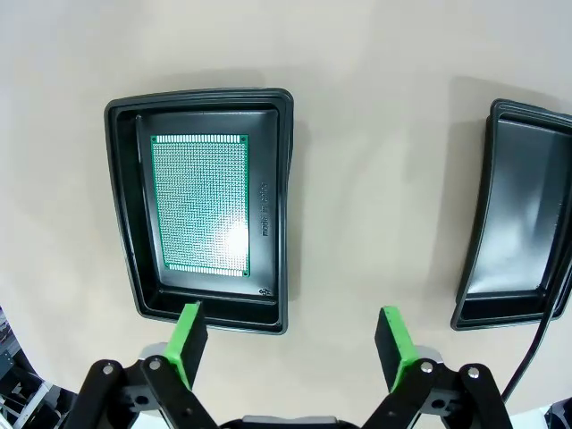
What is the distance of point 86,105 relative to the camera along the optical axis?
0.230 m

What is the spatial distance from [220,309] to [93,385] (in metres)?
0.193

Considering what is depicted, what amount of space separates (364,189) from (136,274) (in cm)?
20.4

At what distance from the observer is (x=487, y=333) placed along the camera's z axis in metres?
0.278

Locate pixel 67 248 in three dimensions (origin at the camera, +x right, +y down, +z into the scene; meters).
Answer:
(-0.233, 0.026, 0.287)

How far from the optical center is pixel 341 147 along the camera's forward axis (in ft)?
0.748

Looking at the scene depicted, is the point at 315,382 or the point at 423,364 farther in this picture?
the point at 315,382

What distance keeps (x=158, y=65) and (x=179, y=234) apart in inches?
5.59

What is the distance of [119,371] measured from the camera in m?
0.089

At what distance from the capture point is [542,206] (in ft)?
0.730

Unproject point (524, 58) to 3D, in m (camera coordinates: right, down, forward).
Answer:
(0.193, -0.134, 0.181)

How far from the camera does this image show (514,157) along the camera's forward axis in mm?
211

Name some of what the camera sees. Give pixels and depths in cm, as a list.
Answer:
- loaded tray [267,294]: 27.8 cm
- empty tray [514,223]: 23.2 cm

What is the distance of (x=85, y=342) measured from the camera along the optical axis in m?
0.340

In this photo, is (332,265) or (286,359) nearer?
(332,265)

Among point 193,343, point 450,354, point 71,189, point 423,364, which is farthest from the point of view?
point 450,354

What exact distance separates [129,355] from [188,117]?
288 mm

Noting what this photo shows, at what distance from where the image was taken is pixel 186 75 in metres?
0.217
